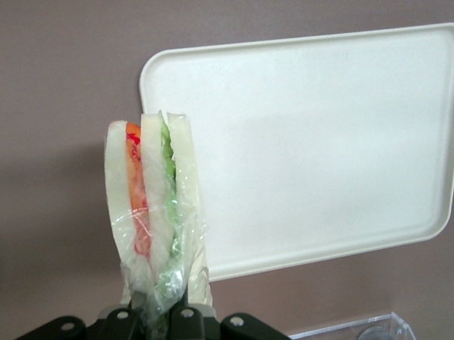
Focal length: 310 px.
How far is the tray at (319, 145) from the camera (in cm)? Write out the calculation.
Real size ≈ 27.2 cm
Edge pixels: (295, 38), (316, 261)
Size in pixels = sqrt((316 - 295)^2 + (261 - 38)^2) = 224 px
Depth = focal length * real size / size in pixels = 310 * 27.2 / 224 = 37.6 cm
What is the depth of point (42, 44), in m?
0.294
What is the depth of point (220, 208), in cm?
36.6
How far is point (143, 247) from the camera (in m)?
0.131
